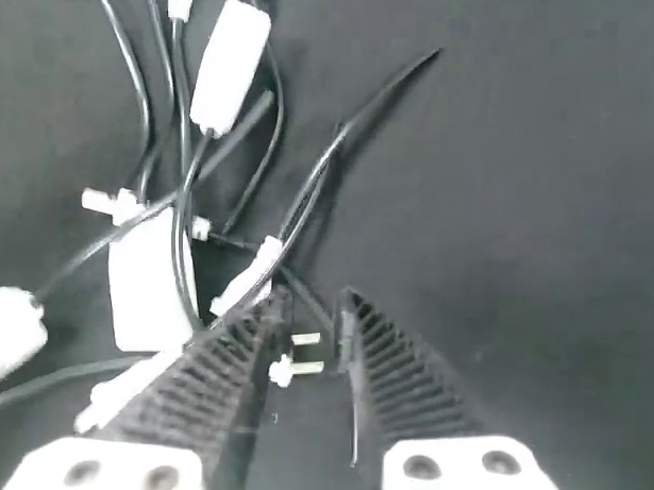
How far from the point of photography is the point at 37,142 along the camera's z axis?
0.219 metres

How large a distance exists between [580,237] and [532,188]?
0.030 meters

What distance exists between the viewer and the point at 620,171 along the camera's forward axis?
224mm

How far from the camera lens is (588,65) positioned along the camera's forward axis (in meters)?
0.231

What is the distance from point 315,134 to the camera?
0.731 feet

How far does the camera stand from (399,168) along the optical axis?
22.2 centimetres

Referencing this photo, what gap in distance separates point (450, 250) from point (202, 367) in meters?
0.145

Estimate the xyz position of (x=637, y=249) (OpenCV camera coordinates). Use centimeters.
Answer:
(14.0, 0.2, 22.0)

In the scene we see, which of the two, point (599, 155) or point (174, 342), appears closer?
point (174, 342)

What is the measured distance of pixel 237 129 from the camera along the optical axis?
0.214m

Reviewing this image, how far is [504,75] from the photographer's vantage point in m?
0.229

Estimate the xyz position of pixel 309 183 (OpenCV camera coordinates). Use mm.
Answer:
(-8, -28, 215)

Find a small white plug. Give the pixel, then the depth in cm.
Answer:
(291, 367), 20.8 cm

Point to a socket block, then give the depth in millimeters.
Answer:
(147,280), 191 millimeters

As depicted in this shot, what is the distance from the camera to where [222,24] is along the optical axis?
0.204 m

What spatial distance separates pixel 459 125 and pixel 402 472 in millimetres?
184

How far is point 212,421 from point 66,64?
0.679 feet
